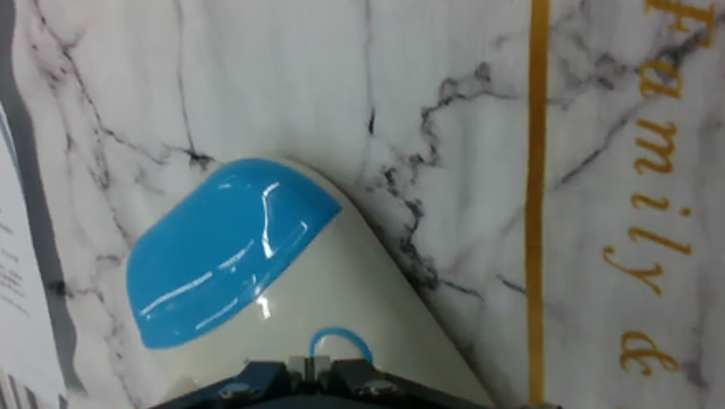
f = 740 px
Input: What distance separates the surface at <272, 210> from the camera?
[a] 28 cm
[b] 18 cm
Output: [a] 28 cm
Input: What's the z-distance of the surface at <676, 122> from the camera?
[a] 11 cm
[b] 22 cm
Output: [b] 22 cm
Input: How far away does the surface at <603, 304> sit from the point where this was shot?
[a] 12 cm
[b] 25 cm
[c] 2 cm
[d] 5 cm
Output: [b] 25 cm
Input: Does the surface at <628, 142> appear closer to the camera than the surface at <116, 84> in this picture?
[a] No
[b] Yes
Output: [b] Yes
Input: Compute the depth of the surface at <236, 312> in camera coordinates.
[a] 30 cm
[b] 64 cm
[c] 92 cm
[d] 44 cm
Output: [a] 30 cm
